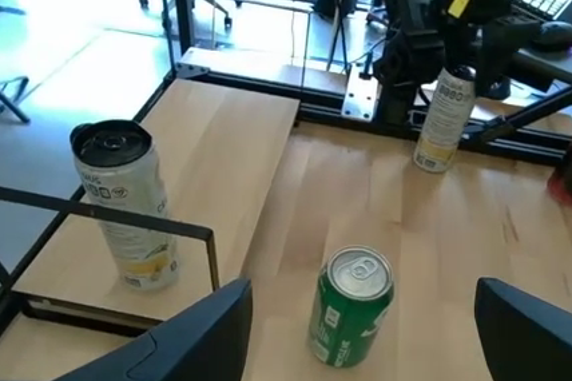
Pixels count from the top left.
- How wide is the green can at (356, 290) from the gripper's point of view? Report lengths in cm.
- 6.0 cm
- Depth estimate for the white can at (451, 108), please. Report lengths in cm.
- 58.9 cm
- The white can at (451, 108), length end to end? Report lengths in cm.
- 15.4 cm
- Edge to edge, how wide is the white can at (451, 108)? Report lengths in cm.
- 5.5 cm
